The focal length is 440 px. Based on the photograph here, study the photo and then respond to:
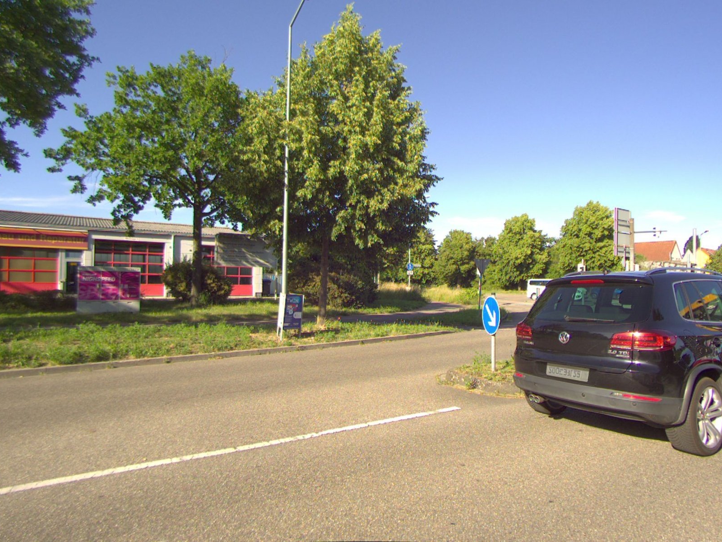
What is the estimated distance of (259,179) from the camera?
12.6 m

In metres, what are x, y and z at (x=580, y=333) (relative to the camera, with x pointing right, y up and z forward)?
(2.17, -0.59, 4.36)

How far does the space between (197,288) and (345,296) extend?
6908 millimetres

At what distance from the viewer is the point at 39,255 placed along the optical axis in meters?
26.0

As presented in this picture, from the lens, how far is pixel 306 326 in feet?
43.4

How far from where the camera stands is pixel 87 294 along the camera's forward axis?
16.1 metres

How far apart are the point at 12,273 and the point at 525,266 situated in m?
62.5

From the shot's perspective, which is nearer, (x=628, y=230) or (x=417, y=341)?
(x=417, y=341)

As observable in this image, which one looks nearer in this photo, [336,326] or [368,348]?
[368,348]

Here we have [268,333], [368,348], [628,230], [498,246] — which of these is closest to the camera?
[368,348]

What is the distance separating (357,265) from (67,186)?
13.5 meters

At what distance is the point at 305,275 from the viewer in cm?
2239

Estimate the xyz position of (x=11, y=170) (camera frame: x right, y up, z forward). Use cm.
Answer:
(-807, 224, 1040)

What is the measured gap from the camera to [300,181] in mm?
12620

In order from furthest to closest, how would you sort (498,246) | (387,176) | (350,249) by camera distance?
(498,246) > (350,249) > (387,176)

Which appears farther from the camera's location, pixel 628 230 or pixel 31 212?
pixel 628 230

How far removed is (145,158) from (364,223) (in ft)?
31.6

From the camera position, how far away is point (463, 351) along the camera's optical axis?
988 cm

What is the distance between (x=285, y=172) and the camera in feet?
43.3

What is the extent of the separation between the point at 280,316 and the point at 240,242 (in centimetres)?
1222

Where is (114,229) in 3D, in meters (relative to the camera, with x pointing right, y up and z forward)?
(-15.29, 2.50, 27.82)

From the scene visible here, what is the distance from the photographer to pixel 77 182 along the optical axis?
56.5ft

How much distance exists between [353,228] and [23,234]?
73.3 feet
